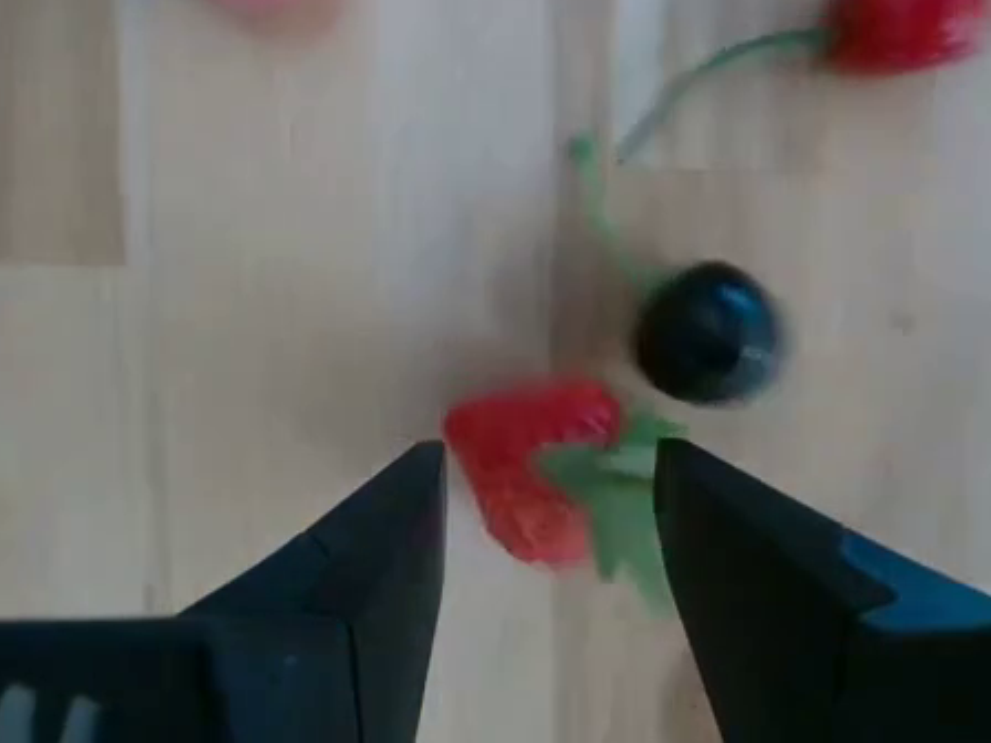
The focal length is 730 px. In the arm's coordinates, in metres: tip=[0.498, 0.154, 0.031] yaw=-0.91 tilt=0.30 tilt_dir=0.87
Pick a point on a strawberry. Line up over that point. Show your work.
Strawberry: pixel (531, 467)
Where the gripper would land: (557, 462)
Gap right in the picture ≈ -0.003 m
Gap up in the picture ≈ -0.001 m
Picture right, in the arm's axes = (cos(yaw), sin(yaw)) = (cos(-0.91), sin(-0.91)) = (0.614, -0.790)
Picture up, in the arm's axes = (-sin(yaw), cos(yaw)) = (0.790, 0.614)
Move = gap right × picture right + gap up × picture up = -0.003 × (0.614, -0.790) + (-0.001) × (0.790, 0.614) = (-0.003, 0.002) m
Target = tip + move = (0.498, 0.154) + (-0.003, 0.002) = (0.495, 0.156) m
Distance to move = √((-0.003)² + 0.002²) = 0.004 m
Already lined up (within 0.02 m)? 0.004 < 0.02, so yes
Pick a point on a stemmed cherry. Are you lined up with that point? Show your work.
Stemmed cherry: pixel (905, 9)
Where the gripper would land: (557, 462)
Gap right in the picture ≈ 0.054 m
Gap up in the picture ≈ 0.072 m
Picture right, in the arm's axes = (cos(yaw), sin(yaw)) = (cos(-0.91), sin(-0.91)) = (0.614, -0.790)
Picture up, in the arm's axes = (-sin(yaw), cos(yaw)) = (0.790, 0.614)
Move = gap right × picture right + gap up × picture up = 0.054 × (0.614, -0.790) + 0.072 × (0.790, 0.614) = (0.090, 0.002) m
Target = tip + move = (0.498, 0.154) + (0.090, 0.002) = (0.588, 0.156) m
Distance to move = √(0.090² + 0.002²) = 0.090 m
Lined up (within 0.02 m)? 0.090 ≥ 0.02, so no
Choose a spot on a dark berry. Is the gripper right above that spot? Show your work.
Dark berry: pixel (706, 332)
Where the gripper would land: (557, 462)
Gap right in the picture ≈ 0.024 m
Gap up in the picture ≈ 0.021 m
Picture right, in the arm's axes = (cos(yaw), sin(yaw)) = (cos(-0.91), sin(-0.91)) = (0.614, -0.790)
Picture up, in the arm's axes = (-sin(yaw), cos(yaw)) = (0.790, 0.614)
Move = gap right × picture right + gap up × picture up = 0.024 × (0.614, -0.790) + 0.021 × (0.790, 0.614) = (0.031, -0.006) m
Target = tip + move = (0.498, 0.154) + (0.031, -0.006) = (0.529, 0.148) m
Distance to move = √(0.031² + (-0.006)²) = 0.032 m
Lined up (within 0.02 m)? 0.032 ≥ 0.02, so no
